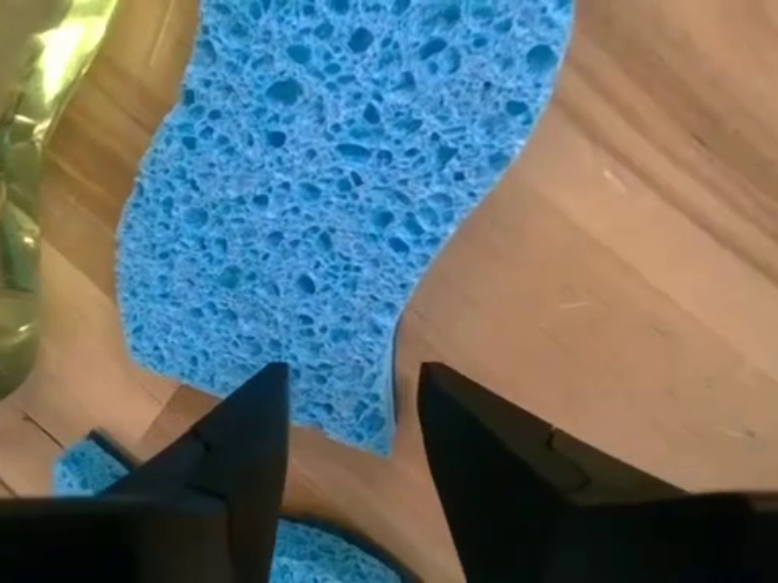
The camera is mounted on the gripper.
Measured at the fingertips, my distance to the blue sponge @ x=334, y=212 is 3.6 cm.
